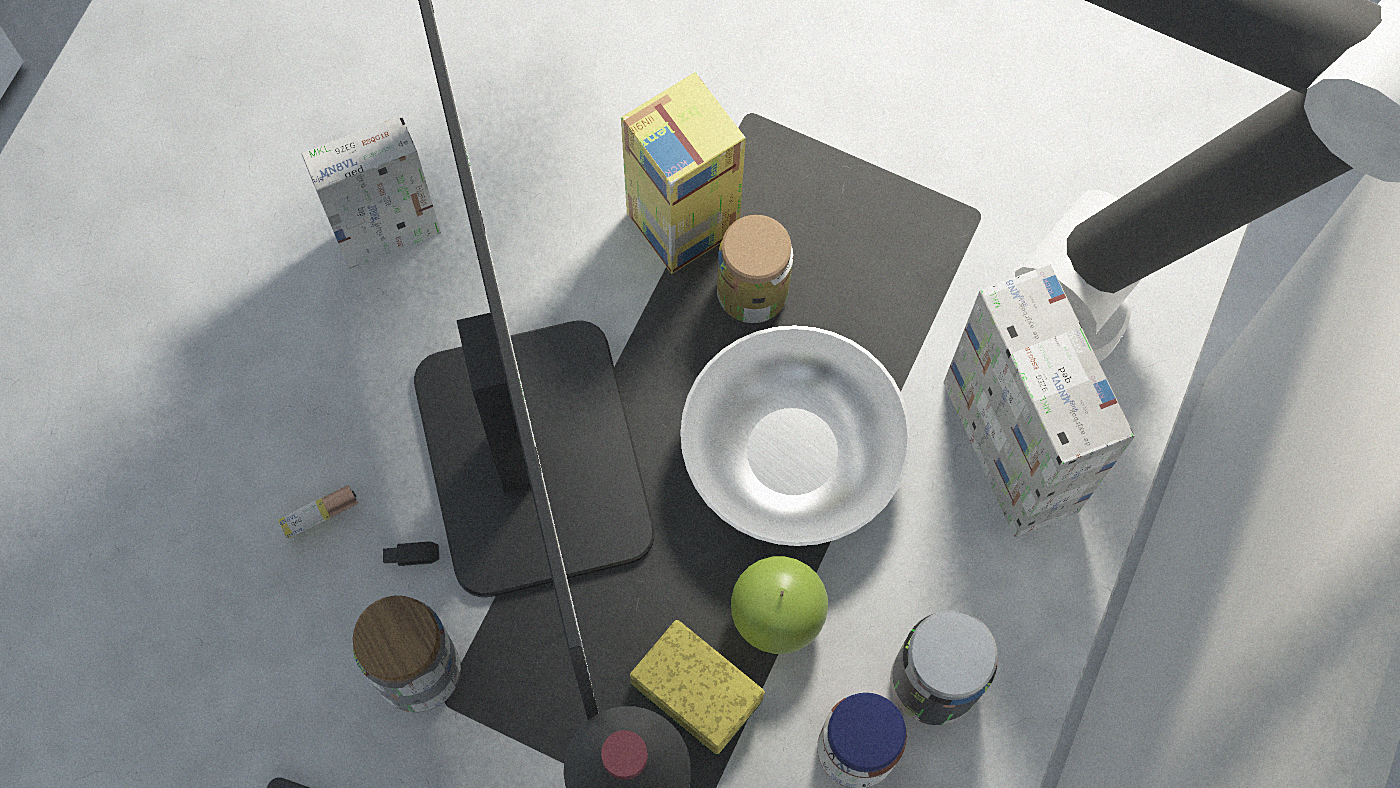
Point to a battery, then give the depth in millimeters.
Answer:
(318, 511), 1639 millimeters

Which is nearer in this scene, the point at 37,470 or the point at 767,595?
the point at 767,595

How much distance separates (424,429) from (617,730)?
43.5cm

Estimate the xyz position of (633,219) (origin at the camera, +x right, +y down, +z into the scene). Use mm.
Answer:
(-59, -154, 1737)

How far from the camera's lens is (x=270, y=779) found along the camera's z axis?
1587mm

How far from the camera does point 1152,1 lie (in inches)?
46.42

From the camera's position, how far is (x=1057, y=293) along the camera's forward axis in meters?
1.493

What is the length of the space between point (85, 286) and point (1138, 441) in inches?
36.31

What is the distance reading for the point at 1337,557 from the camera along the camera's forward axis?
4.883 feet

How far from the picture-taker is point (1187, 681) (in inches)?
74.92

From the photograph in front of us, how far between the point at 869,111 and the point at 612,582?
49.1cm

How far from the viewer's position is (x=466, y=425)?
1672 millimetres

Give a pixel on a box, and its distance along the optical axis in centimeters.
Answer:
[682, 171], 155.2 centimeters

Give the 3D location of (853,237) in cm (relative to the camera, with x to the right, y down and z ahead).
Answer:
(13.6, -13.8, 174.1)

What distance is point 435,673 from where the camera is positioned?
4.942 feet

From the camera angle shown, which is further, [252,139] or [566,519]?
[252,139]

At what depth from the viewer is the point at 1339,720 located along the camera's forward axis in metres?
1.293

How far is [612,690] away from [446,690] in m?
0.136

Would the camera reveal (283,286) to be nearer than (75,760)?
No
